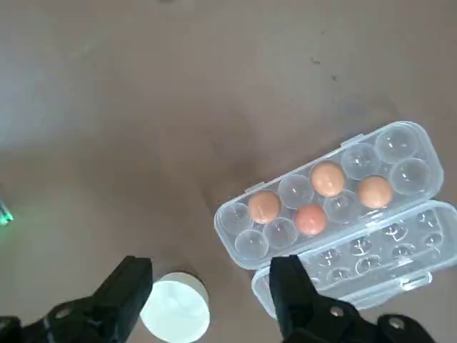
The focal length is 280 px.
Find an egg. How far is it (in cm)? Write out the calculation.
Pixel: (375, 191)
Opposite edges: (375, 176), (375, 208)
Apparent span = 208 − 176 = 32 px
Real span ≈ 4.2 cm
Depth = focal length × real span / apparent span = 280 × 4.2 / 32 = 36.8 cm
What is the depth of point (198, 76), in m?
0.402
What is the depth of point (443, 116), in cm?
36.5
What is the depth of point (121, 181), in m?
0.456
